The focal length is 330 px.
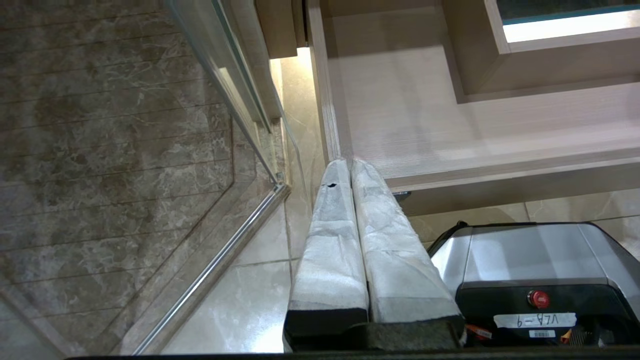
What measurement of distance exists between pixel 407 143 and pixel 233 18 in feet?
1.12

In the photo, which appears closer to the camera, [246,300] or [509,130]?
[509,130]

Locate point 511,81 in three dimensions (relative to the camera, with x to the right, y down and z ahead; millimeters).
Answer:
(333, -185, 549)

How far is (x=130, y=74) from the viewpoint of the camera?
0.89 meters

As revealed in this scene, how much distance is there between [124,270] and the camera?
743 millimetres

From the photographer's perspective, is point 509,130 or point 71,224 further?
point 71,224

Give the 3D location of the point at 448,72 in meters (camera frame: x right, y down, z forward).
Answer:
(0.245, -0.216, 0.596)

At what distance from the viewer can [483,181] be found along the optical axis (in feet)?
1.12

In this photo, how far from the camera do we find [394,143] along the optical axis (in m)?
0.57

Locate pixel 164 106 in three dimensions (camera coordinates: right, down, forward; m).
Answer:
(-0.404, -0.220, 0.861)

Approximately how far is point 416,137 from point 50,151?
0.89 m

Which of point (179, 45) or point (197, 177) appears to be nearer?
point (197, 177)

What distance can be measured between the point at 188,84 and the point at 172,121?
115 millimetres

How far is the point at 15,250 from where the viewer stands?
0.77 m

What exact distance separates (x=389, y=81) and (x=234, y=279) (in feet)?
1.80

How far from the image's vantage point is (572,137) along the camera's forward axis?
1.853 feet

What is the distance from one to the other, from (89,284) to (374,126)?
0.72m

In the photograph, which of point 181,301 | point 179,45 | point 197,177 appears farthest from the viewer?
point 179,45

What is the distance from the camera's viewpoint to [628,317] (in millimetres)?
508

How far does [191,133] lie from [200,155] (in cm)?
6.9

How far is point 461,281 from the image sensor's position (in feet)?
1.72

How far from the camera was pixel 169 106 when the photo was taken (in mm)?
862

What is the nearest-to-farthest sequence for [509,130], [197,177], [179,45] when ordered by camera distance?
[509,130] < [197,177] < [179,45]
